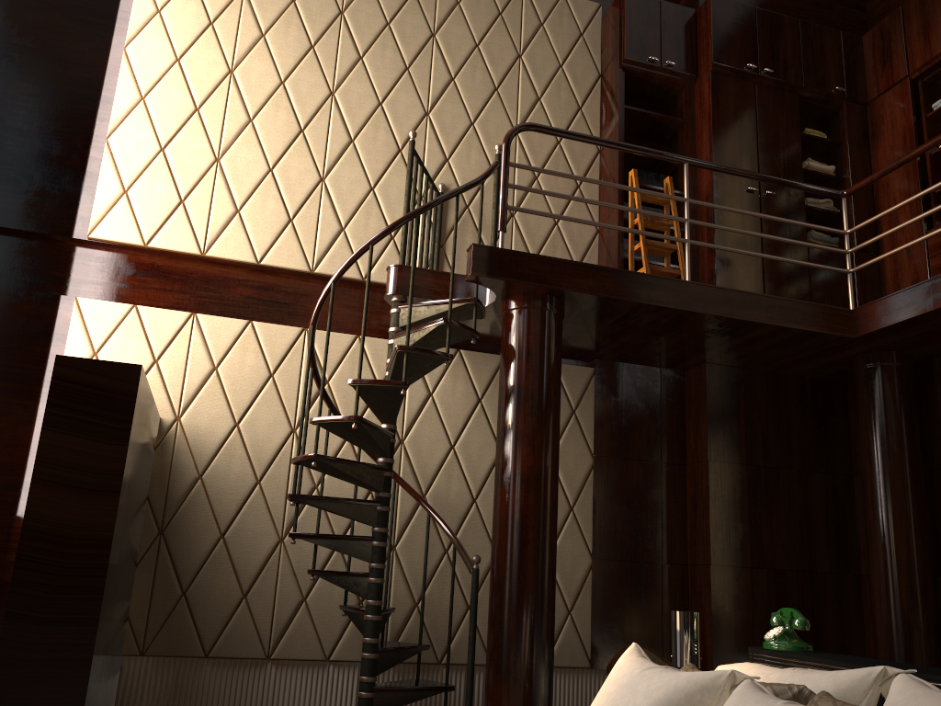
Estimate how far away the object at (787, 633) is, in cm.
265.8
